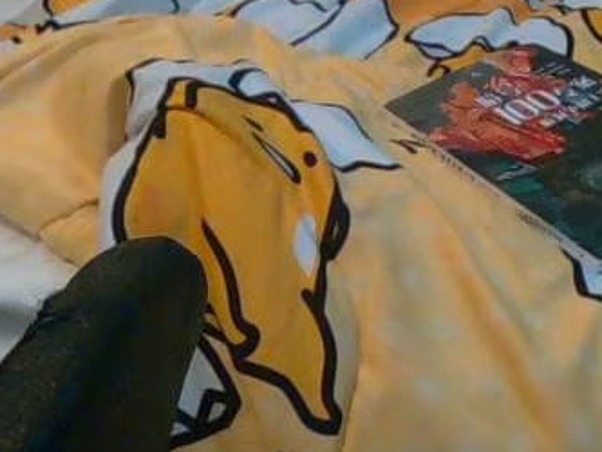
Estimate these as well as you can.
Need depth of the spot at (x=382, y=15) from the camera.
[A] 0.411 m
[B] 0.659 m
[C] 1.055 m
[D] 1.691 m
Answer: B
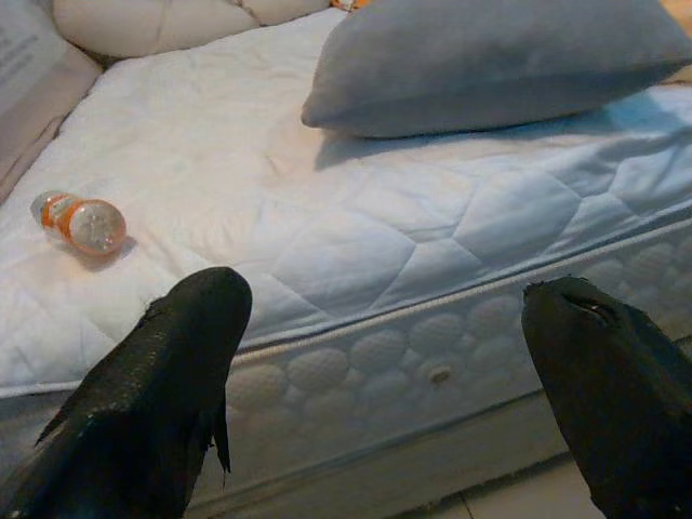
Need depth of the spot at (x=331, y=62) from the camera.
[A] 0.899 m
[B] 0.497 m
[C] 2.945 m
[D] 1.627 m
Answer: B
